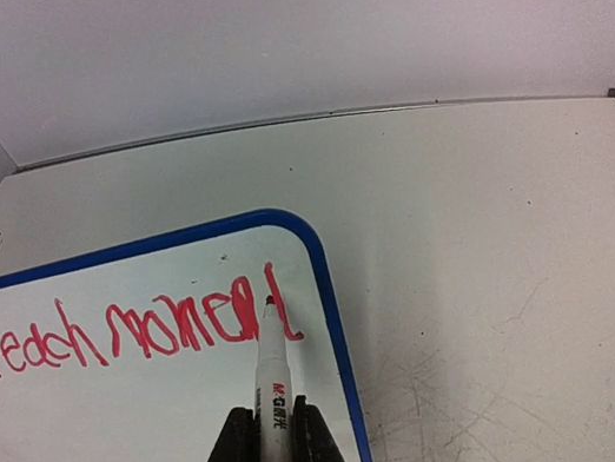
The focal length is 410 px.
* **viewer distance to the white marker seen at 272,390 (millimetres):** 99
* **camera-to-pixel 453,275 distance (millimetres):** 343
* **the white marker seen at 272,390 to pixel 204,356 dist (millimetres):** 83
* **pixel 93,99 z-depth (millimetres):** 586
